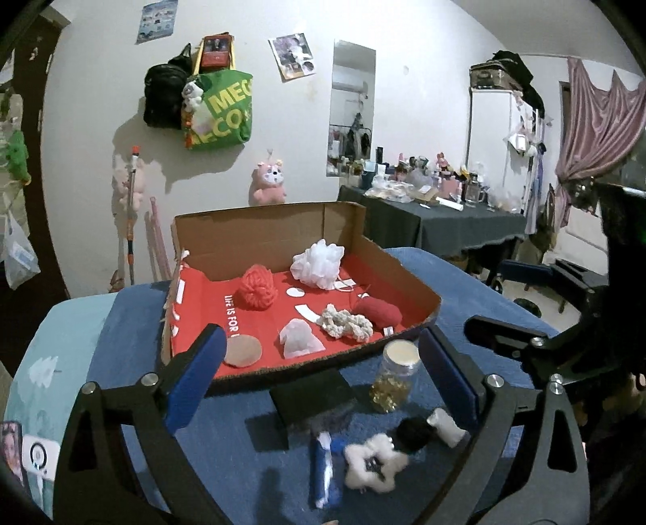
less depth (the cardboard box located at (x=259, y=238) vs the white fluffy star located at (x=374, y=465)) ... the white fluffy star
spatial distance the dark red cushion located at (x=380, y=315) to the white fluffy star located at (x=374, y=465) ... 0.215 m
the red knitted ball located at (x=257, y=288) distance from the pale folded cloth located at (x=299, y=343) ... 0.115 m
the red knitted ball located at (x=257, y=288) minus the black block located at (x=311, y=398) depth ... 0.185 m
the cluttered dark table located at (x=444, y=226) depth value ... 0.959 m
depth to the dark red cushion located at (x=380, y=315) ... 0.350 m
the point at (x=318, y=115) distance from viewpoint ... 1.210 m
